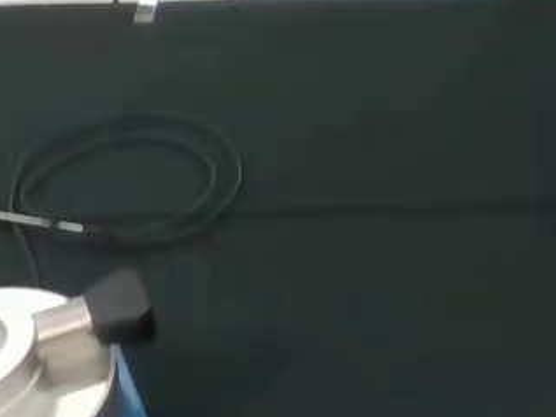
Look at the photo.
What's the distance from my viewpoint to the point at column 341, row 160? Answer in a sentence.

The distance from the camera to the point at column 341, row 160 is 83.5 centimetres.

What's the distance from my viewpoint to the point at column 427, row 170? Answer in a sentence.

The distance from the camera to the point at column 427, row 170 is 81.8 centimetres.

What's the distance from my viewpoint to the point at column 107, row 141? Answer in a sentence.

The distance from the camera to the point at column 107, row 141 is 87.5 centimetres.

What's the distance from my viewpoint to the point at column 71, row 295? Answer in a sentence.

The distance from the camera to the point at column 71, row 295 is 73.8 centimetres.

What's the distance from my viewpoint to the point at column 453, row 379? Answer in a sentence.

The distance from the camera to the point at column 453, row 379 is 64.8 centimetres.

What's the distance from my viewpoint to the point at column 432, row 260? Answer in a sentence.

The distance from the camera to the point at column 432, row 260 is 73.6 centimetres.

